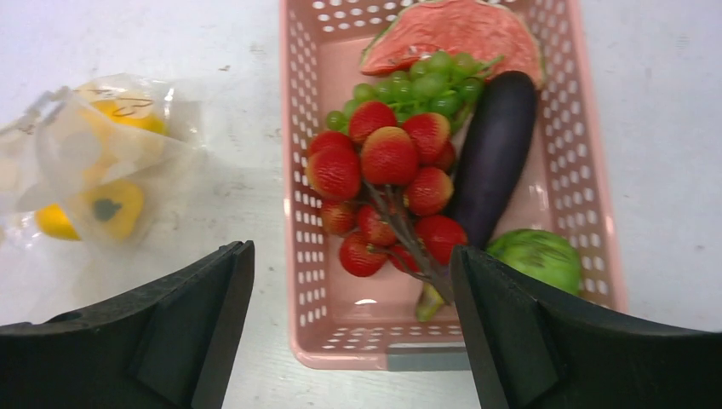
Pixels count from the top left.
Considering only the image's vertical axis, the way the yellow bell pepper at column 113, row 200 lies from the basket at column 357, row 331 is up.
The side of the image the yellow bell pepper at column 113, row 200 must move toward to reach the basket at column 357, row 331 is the right.
